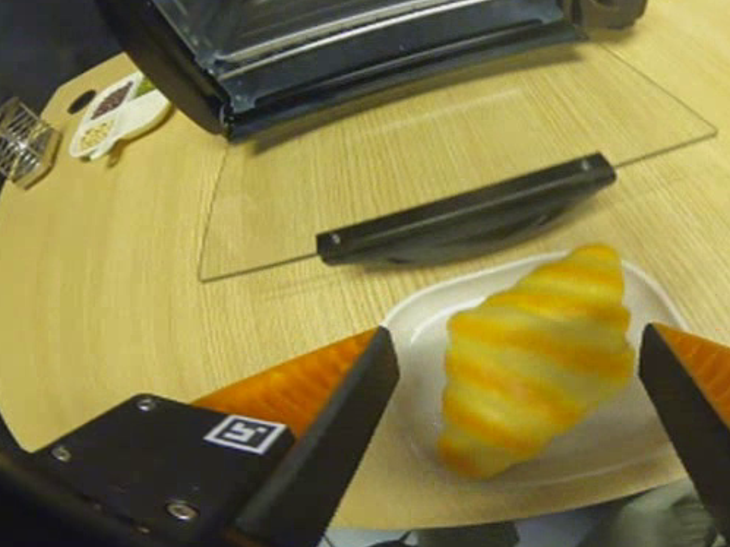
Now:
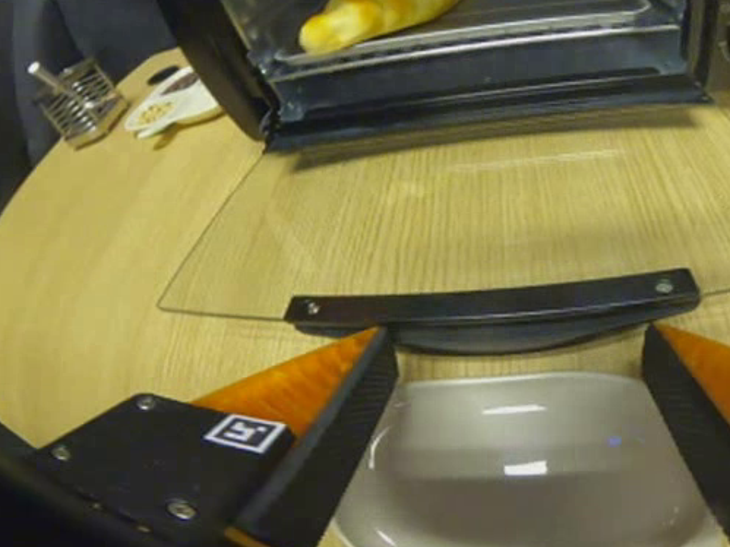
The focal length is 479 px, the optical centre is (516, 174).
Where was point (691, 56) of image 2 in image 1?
[565, 4]
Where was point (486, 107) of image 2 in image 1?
[408, 70]
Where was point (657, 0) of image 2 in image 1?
out of view
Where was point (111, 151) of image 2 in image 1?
[63, 181]
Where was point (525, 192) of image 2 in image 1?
[458, 130]
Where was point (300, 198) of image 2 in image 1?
[272, 173]
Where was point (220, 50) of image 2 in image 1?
[171, 58]
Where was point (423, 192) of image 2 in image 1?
[375, 146]
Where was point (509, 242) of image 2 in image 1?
[457, 168]
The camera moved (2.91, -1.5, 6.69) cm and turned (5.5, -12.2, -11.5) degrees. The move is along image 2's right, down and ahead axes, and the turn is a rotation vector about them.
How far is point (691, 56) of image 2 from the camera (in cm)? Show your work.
In image 1: (565, 4)
Lens distortion: too large to triangulate
Depth by eye ~ 26.7 cm
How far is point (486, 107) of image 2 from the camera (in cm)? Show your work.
In image 1: (408, 70)
Lens distortion: too large to triangulate
Depth by eye ~ 29.5 cm
